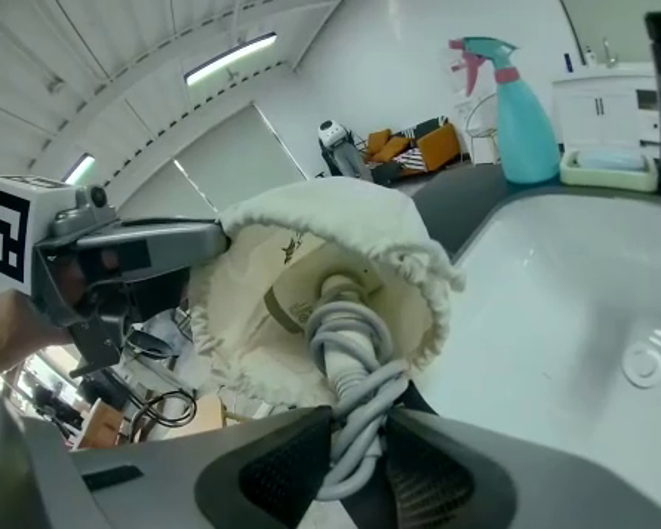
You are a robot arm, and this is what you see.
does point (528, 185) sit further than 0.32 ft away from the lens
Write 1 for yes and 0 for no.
1

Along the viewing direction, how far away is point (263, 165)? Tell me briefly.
Estimated at 13.6 ft.

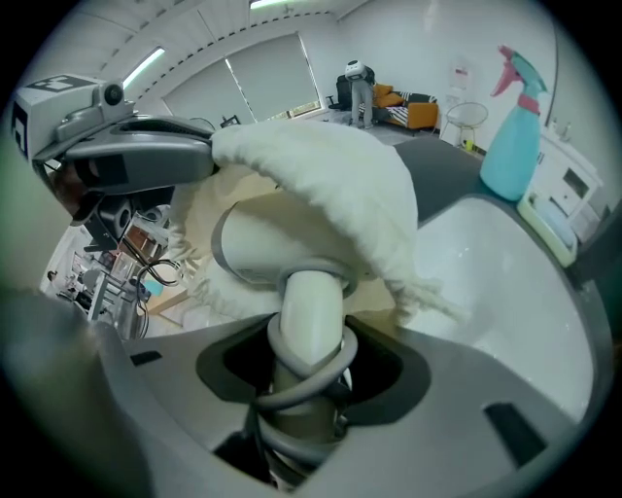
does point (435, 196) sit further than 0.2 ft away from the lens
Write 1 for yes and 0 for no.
1

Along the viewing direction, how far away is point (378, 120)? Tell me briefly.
Estimated at 6.9 ft.

